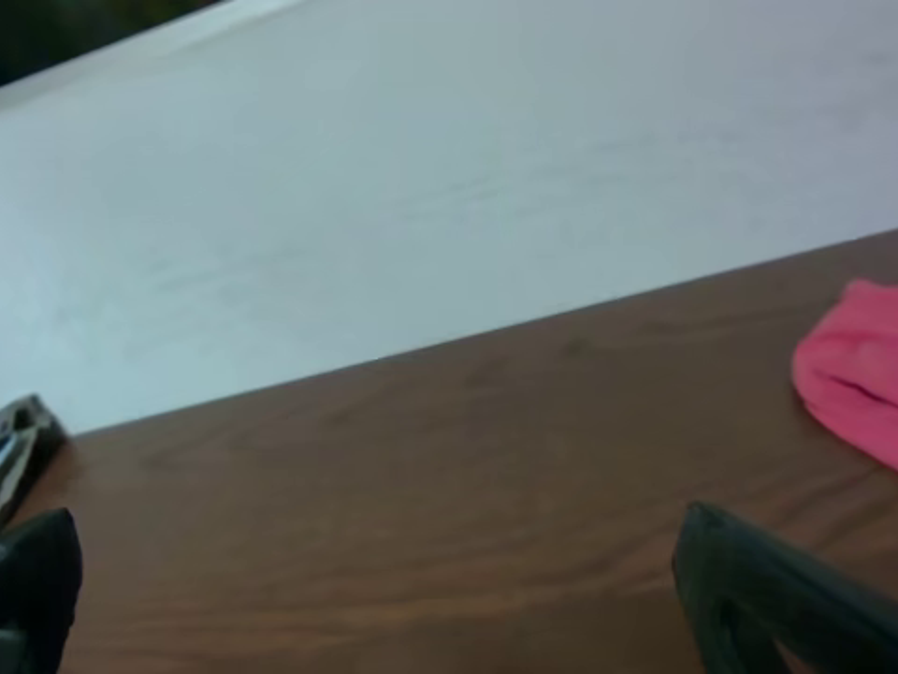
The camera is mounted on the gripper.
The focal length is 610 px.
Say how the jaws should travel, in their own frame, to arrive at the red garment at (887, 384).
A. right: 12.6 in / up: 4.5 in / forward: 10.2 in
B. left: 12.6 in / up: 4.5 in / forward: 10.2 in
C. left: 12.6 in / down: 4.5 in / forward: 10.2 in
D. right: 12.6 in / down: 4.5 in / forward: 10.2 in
D
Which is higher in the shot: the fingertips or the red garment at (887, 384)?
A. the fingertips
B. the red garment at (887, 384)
B
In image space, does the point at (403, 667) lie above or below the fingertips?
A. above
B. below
B
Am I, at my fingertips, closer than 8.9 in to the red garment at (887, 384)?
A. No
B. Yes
A
